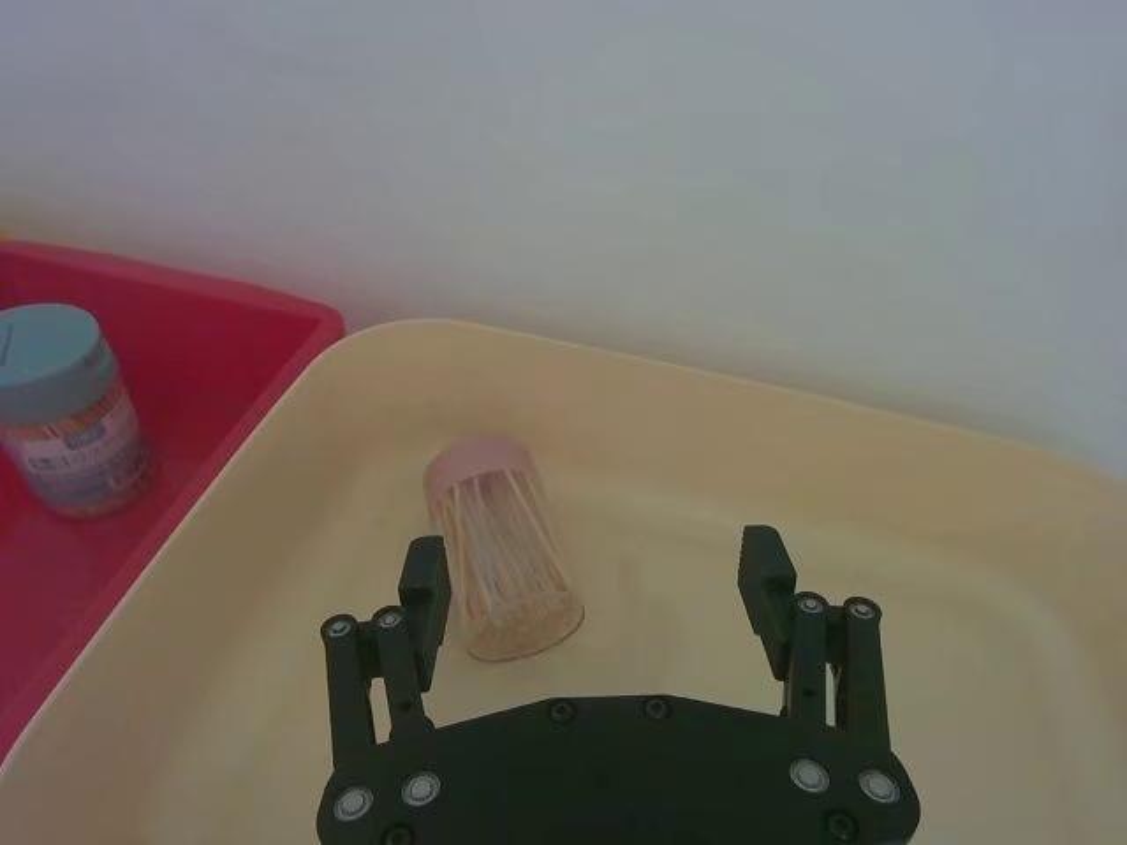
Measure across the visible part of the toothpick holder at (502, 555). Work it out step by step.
Physical span ≈ 9.4 cm
Opposite edges: (472, 438), (531, 656)
Span in pixels = sqrt((531 - 472)^2 + (656 - 438)^2) = 226 px
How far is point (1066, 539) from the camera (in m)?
0.30
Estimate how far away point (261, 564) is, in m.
0.26
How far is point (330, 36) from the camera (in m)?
0.28
